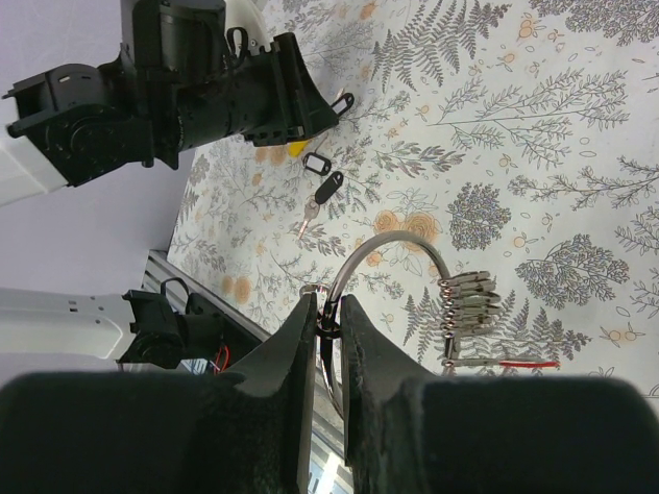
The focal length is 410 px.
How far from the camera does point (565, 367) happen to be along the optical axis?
29.7 centimetres

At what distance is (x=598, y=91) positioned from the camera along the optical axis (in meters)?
0.309

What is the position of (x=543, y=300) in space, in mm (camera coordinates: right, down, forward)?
(167, 42, 314)

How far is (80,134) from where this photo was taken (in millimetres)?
288

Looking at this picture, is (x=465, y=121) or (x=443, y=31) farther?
(x=443, y=31)

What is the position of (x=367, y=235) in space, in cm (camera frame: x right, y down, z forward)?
(4.1, -1.3, 44.3)

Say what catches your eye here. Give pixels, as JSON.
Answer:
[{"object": "keyring", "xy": [391, 236]}]

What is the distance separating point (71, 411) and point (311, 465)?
47.2cm

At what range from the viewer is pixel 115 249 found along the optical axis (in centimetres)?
76.1

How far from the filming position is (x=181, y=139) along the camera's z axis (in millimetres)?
331

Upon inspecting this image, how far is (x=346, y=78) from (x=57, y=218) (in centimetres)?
53.7

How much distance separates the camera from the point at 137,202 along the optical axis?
0.765 meters

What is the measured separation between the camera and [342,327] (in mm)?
121

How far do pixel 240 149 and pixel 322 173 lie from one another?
0.658 feet

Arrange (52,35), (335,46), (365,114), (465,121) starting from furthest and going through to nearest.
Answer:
(52,35) → (335,46) → (365,114) → (465,121)

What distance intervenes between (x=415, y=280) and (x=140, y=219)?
0.592 metres

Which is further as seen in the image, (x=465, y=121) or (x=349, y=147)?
(x=349, y=147)

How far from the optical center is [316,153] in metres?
0.516
